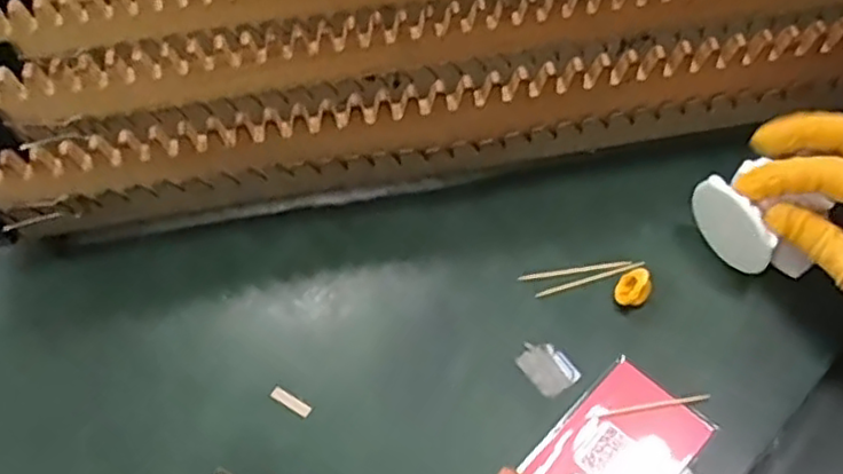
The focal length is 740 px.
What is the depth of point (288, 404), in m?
0.364
